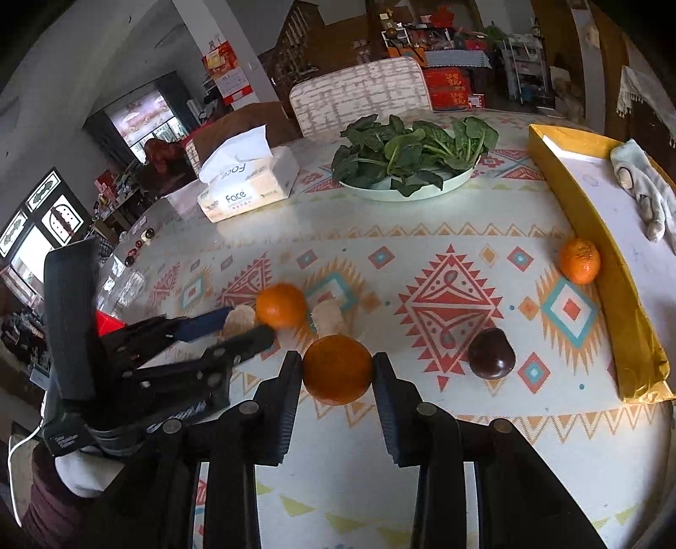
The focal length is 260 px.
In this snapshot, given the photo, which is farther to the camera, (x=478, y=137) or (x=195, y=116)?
(x=195, y=116)

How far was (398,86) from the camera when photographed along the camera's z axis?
1.784 feet

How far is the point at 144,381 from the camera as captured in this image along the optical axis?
4.29 inches

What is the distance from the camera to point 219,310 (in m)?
0.197

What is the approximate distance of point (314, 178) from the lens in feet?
1.124

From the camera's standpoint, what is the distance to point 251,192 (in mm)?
317

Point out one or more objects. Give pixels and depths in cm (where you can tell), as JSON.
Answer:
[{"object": "tissue pack", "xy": [247, 186], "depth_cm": 31.0}, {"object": "patterned table", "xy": [423, 237], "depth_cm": 20.4}, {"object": "white glove", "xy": [647, 190]}, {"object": "dark purple fruit", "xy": [491, 353], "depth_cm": 11.1}, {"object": "yellow box", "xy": [609, 270]}, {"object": "chair", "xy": [363, 95], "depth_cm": 58.6}]

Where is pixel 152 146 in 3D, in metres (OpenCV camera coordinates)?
(-2.449, -1.959, 2.452)

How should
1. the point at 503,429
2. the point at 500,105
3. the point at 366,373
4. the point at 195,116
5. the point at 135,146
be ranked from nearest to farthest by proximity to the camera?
the point at 503,429
the point at 366,373
the point at 500,105
the point at 135,146
the point at 195,116

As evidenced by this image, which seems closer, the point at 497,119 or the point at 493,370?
the point at 493,370

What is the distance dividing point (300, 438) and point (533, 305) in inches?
6.77

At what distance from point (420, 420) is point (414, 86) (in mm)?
795

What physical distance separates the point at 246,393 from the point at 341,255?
0.451 feet

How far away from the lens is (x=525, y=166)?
0.708 ft

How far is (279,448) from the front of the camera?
0.065 metres

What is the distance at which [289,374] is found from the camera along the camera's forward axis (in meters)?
0.097

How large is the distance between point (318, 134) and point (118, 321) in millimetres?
519

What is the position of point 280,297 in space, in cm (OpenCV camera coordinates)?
(-3.6, 0.4, 17.4)
